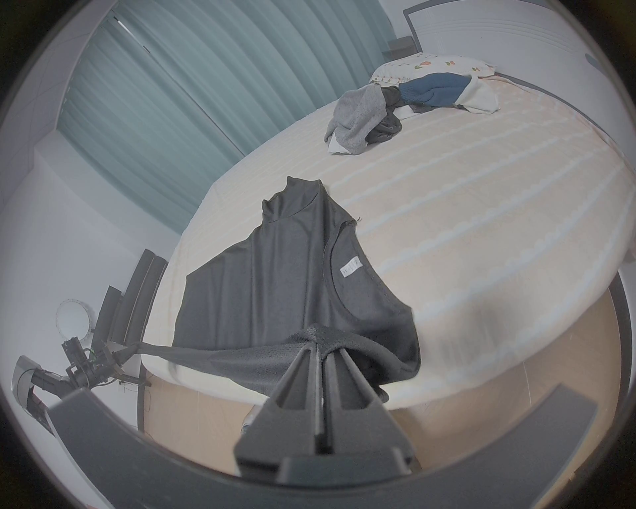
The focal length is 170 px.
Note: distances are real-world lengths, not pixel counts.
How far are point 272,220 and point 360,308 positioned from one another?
30.2cm

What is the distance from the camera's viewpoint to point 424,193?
0.24 metres

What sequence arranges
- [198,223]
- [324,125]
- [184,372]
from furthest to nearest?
[198,223], [324,125], [184,372]

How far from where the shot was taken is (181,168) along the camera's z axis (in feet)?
4.69

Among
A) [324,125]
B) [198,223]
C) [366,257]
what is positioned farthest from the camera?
[198,223]

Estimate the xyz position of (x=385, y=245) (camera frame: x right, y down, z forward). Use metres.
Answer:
(0.098, -0.013, 0.238)

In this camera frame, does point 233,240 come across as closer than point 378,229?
No

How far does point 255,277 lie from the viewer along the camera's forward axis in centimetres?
33.3

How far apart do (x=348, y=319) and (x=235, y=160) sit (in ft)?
6.05

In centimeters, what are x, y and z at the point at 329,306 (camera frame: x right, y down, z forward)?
(1.6, 7.0, 22.9)

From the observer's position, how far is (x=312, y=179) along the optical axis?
433 mm

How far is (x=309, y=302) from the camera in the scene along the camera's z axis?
0.800ft

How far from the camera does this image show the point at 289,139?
80.3 centimetres

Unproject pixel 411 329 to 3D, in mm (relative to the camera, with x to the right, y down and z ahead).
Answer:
(102, 81, 164)

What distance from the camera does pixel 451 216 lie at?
0.20 metres

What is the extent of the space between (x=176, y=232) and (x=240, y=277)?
273.4 cm

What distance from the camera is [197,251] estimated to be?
0.62 meters

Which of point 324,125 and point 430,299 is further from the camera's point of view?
point 324,125

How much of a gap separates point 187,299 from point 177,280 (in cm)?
24.2

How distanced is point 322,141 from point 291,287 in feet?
1.77

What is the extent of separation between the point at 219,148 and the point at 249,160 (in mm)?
720

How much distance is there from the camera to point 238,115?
1153 millimetres

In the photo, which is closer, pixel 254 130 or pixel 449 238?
pixel 449 238
